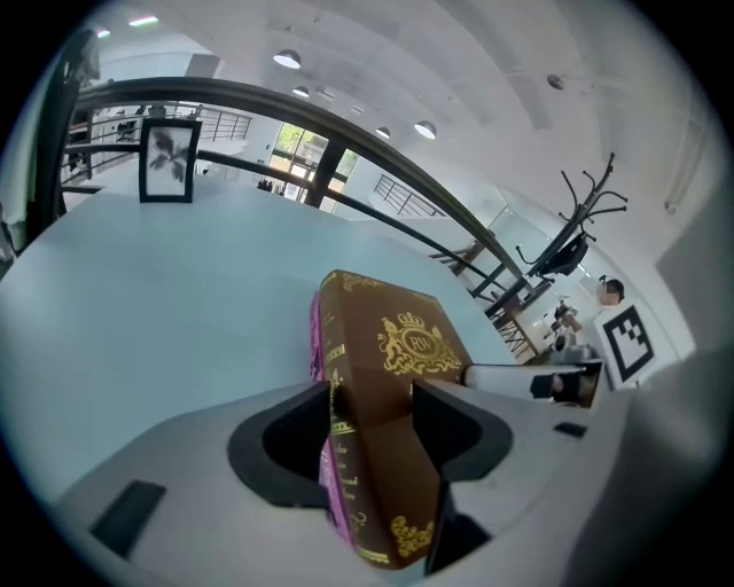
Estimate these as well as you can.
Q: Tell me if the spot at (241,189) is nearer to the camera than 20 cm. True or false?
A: false
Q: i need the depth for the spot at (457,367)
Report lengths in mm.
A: about 136 mm
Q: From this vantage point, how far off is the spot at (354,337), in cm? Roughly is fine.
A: about 11 cm
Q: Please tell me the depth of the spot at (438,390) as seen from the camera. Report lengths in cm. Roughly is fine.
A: about 7 cm
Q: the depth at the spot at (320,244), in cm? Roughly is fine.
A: about 34 cm
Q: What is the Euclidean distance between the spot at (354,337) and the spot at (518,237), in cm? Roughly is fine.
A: about 508 cm
